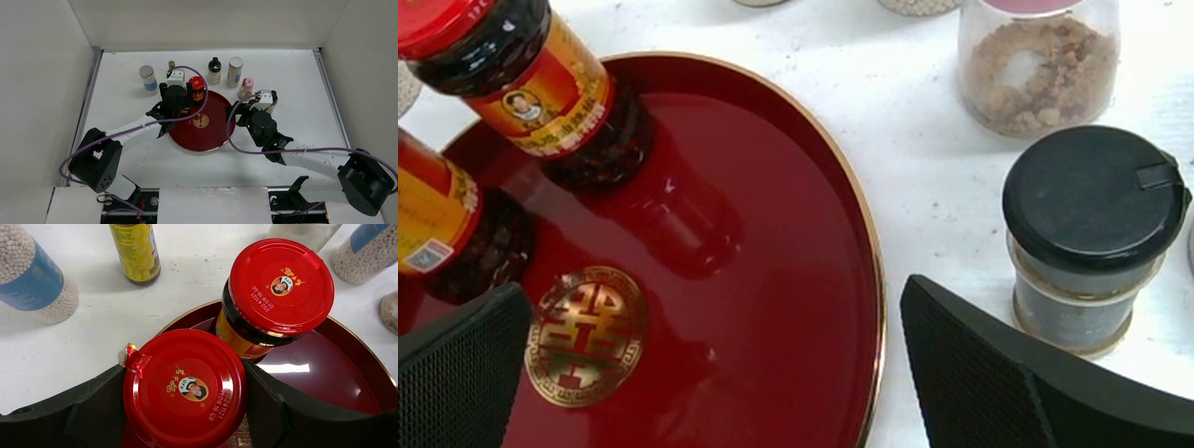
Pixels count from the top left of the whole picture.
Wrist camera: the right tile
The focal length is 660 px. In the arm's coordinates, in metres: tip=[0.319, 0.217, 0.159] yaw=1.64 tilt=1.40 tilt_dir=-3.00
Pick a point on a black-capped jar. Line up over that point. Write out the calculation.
Black-capped jar: at (1091, 237)
Spot straight below the gripper: (851, 408)
Offset right in the picture ≈ 0.083 m
Offset up in the picture ≈ 0.014 m
Picture right, in the arm's axes = (cos(yaw), sin(yaw)) = (cos(1.64), sin(1.64)) = (-0.069, 0.998)
Picture up, in the arm's axes = (-sin(yaw), cos(yaw)) = (-0.998, -0.069)
Move = offset right × picture right + offset up × picture up = 0.083 × (-0.069, 0.998) + 0.014 × (-0.998, -0.069) = (-0.020, 0.082) m
New position = tip + move = (0.319, 0.217) + (-0.020, 0.082) = (0.299, 0.299) m
Distance to move = √((-0.020)² + 0.082²) = 0.084 m
Lined up already (within 0.02 m)? 0.084 ≥ 0.02, so no
